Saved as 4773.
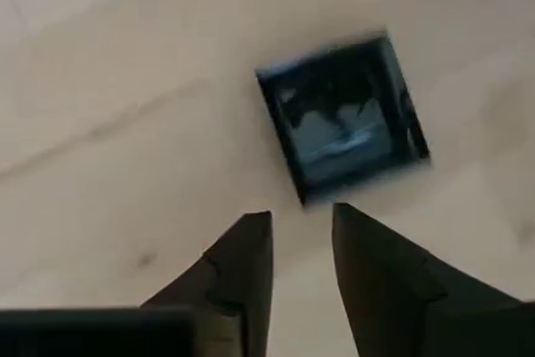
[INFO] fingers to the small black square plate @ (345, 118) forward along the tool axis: 7.6 cm
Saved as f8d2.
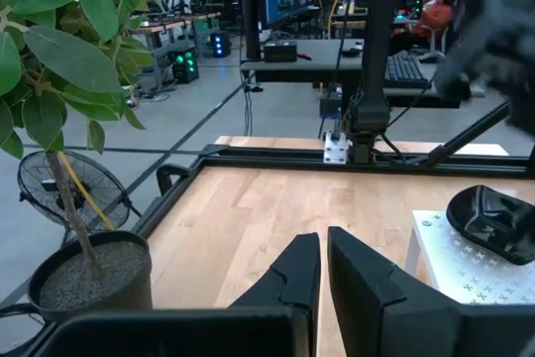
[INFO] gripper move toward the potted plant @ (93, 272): 23.1 cm left, 16.4 cm down, 20.5 cm forward
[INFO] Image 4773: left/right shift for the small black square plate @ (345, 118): 2.7 cm right
